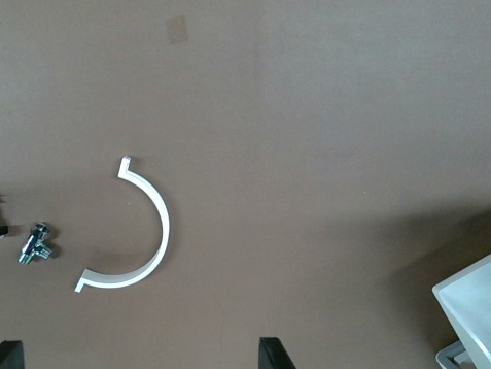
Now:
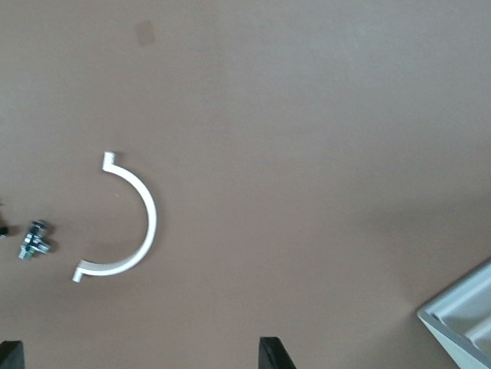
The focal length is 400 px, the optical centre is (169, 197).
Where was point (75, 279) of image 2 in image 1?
[77, 289]
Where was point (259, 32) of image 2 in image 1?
[304, 41]
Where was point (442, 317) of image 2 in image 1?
[460, 363]
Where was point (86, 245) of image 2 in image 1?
[92, 254]
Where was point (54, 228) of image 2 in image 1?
[58, 232]
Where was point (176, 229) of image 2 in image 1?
[190, 245]
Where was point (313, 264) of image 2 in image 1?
[331, 295]
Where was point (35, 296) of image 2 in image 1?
[32, 301]
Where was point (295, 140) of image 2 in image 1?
[329, 163]
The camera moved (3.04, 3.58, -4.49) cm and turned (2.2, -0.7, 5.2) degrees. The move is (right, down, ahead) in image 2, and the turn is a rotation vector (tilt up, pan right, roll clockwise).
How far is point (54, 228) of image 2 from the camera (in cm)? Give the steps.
Match in image 1: (58, 232)
Lens distortion: small
With the camera's turn undone = (58, 232) rotated by (-2.2, 0.7, -5.2) degrees = (67, 257)
Disparity in y = 257 - 228 = 29 px
Pixels from centre = 257 - 197 = 60 px
Depth = (focal length · move down - pixels from centre · move ahead) / disparity = (400 · 3.58 - 60 · (-4.49)) / 29 = (1432 - (-269.4)) / 29 = 1701.4 / 29 = 58.7 cm
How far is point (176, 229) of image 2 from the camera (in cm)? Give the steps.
Match in image 1: (190, 245)
Lens distortion: small
With the camera's turn undone = (190, 245) rotated by (-2.2, 0.7, -5.2) degrees = (200, 258)
Disparity in y = 258 - 229 = 29 px
Pixels from centre = 258 - 197 = 61 px
Depth = (focal length · move down - pixels from centre · move ahead) / disparity = (400 · 3.58 - 61 · (-4.49)) / 29 = (1432 - (-273.89)) / 29 = 1705.89 / 29 = 58.8 cm
